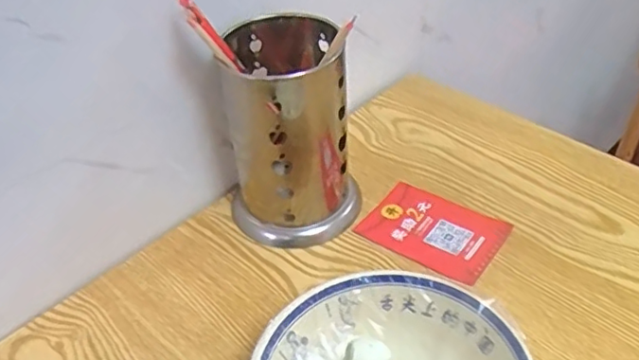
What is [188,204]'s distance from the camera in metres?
0.545

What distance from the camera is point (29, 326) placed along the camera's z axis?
1.524 ft

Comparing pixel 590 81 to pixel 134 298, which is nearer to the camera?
pixel 134 298

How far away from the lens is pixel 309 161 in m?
0.485

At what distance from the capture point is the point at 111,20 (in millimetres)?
503

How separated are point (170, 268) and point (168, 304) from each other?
0.131 feet

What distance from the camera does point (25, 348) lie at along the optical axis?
45.1cm

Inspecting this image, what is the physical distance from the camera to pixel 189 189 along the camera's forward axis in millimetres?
533

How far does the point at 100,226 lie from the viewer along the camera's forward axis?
1.578 feet

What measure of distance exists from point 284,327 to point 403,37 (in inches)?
16.54

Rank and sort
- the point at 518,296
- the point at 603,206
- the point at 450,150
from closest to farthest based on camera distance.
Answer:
the point at 518,296
the point at 603,206
the point at 450,150

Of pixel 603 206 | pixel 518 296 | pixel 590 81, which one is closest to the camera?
pixel 518 296

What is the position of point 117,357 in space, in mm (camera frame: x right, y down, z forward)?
(-154, 135, 441)

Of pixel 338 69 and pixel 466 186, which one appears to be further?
pixel 466 186

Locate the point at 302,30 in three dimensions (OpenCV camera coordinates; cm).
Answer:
(-1.4, -11.8, 48.5)

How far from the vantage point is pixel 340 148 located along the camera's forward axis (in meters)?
0.495

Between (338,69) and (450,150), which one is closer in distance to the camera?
(338,69)

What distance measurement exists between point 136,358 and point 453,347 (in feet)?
0.769

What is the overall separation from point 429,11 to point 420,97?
4.44 inches

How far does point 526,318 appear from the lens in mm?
447

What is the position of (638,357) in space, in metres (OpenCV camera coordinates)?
(0.228, 0.127, 0.421)

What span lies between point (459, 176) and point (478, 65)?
1.094 ft
